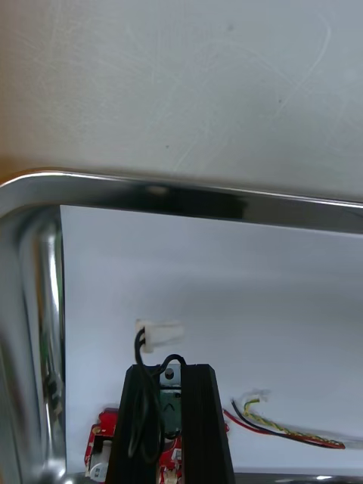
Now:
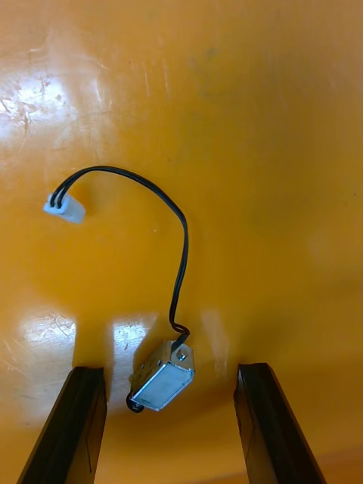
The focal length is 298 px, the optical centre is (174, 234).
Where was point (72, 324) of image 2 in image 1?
out of view
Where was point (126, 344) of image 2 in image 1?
out of view
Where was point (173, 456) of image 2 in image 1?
out of view
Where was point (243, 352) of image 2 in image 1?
out of view
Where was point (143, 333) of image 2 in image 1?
out of view
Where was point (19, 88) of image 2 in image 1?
out of view
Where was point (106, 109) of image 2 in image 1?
out of view
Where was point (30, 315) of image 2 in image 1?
out of view
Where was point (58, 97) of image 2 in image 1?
out of view
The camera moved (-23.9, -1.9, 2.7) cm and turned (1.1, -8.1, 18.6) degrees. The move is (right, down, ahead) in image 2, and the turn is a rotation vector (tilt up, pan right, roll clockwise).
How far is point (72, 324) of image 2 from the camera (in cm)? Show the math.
Match in image 1: out of view, so can't triangulate
Depth by eye ~ 9.1 cm
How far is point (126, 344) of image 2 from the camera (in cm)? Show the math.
Match in image 1: out of view, so can't triangulate
Depth by eye ~ 9.6 cm
